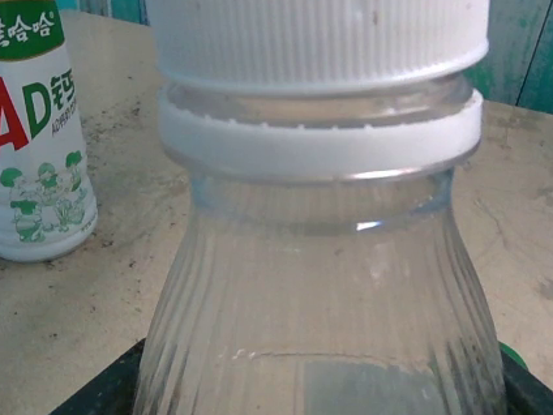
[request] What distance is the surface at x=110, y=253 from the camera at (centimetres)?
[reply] That's 31.9 cm.
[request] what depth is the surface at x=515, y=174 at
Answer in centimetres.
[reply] 44.3 cm.
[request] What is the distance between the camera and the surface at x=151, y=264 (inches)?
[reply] Approximately 12.4 in.
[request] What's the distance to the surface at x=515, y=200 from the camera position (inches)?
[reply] 16.0 in from the camera.
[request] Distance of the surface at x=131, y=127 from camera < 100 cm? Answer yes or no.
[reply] Yes.
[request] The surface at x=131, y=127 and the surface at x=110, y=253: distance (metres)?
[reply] Straight line: 0.173 m.
